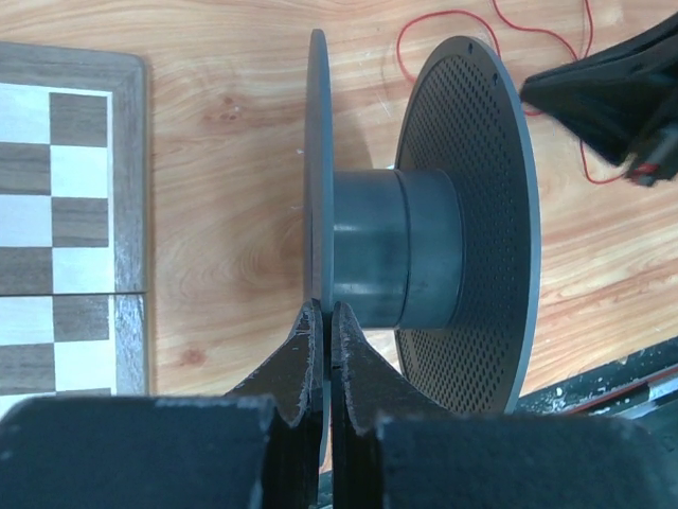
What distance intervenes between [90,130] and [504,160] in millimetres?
235

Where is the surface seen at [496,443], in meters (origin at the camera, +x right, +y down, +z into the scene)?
(0.011, 0.013, 0.032)

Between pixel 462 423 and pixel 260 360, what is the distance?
307 millimetres

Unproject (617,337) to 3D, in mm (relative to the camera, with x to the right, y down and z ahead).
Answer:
(249, 75, 410)

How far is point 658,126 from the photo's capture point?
9.61 inches

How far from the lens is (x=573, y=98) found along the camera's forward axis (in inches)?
11.02

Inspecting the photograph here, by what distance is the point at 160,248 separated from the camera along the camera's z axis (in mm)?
304

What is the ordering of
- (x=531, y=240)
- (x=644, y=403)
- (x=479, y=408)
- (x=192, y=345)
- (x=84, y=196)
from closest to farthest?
(x=531, y=240) < (x=479, y=408) < (x=84, y=196) < (x=192, y=345) < (x=644, y=403)

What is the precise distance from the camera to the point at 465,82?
182 millimetres

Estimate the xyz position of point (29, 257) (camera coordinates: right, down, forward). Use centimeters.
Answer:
(-18.0, 0.2, 26.1)

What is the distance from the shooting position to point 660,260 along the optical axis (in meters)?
0.418

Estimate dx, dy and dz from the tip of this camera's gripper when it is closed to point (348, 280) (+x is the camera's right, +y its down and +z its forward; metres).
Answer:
(0.007, -0.008, 0.037)

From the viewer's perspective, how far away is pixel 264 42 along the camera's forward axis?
1.033ft

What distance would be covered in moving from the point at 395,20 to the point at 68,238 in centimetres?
26.9

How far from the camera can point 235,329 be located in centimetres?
32.0

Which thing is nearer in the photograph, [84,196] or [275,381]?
[275,381]

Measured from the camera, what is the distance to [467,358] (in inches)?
6.86

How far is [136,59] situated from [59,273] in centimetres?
13.5

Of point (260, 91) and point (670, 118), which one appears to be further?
point (260, 91)

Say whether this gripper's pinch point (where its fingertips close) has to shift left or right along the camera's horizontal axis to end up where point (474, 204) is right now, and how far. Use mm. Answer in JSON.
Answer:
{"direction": "right", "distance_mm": 55}

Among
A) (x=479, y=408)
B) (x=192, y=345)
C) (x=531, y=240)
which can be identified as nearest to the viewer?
(x=531, y=240)

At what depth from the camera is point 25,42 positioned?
0.277 meters

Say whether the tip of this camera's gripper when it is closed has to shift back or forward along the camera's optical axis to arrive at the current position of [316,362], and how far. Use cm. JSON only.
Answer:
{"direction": "back", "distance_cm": 5.3}

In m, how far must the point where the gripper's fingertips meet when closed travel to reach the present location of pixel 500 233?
0.065

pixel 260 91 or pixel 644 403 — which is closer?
pixel 260 91

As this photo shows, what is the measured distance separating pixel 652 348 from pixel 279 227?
1.201 feet

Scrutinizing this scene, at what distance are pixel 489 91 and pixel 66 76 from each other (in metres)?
0.238
